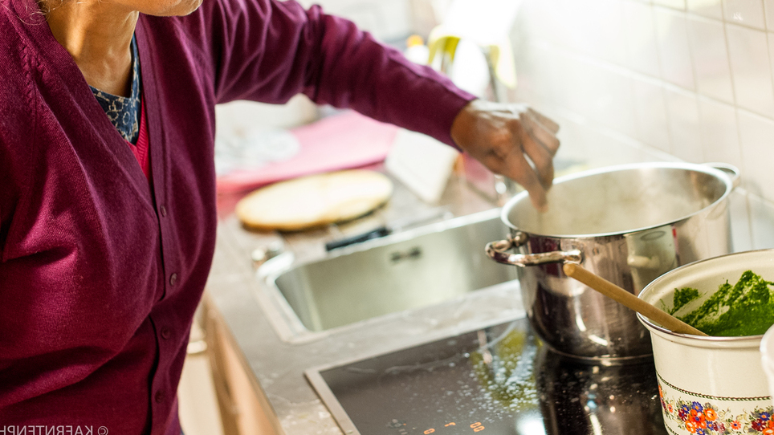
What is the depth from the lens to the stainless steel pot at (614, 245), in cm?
110.9
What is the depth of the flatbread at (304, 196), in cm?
196.6
